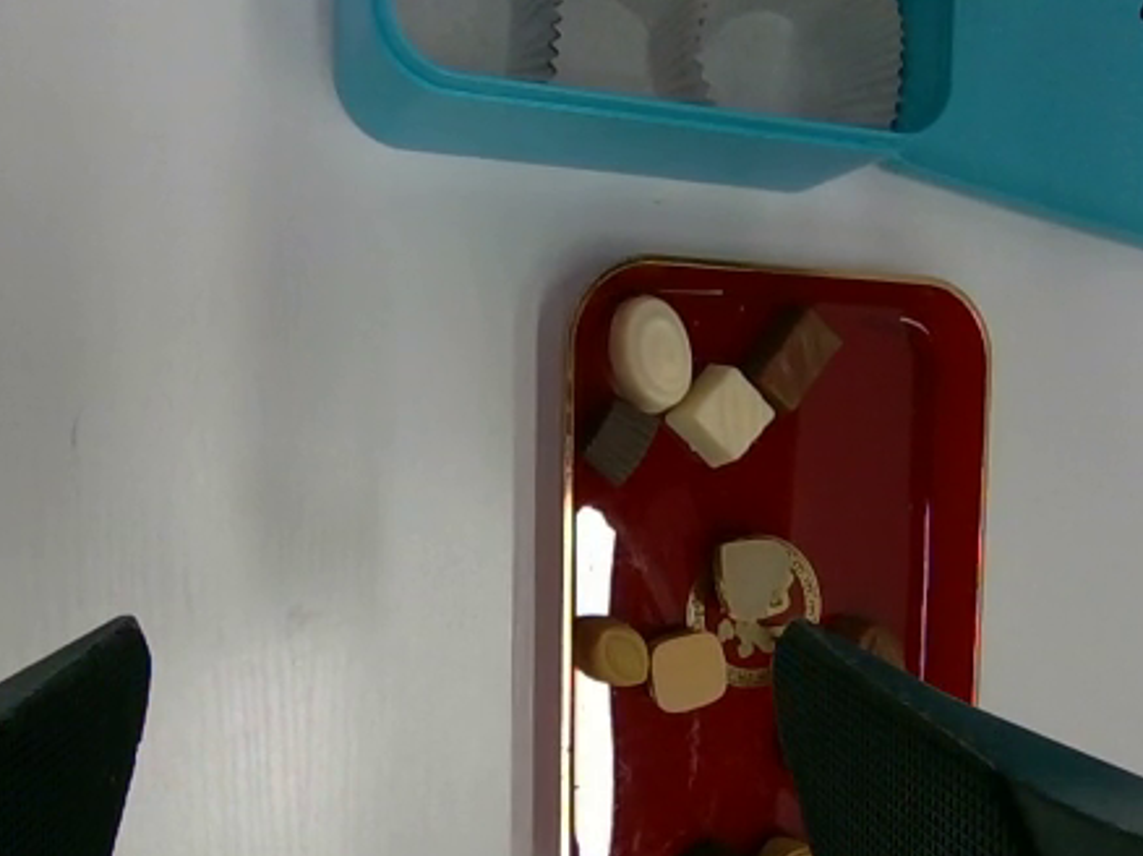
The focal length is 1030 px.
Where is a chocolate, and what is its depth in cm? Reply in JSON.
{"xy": [721, 416], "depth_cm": 34.0}
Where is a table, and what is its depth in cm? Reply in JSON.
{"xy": [37, 366], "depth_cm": 29.0}
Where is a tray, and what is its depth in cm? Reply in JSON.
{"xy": [912, 491], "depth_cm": 38.3}
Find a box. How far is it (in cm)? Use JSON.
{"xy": [611, 137], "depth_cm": 30.5}
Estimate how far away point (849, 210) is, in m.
0.371
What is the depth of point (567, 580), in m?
0.336
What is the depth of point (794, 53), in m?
0.354
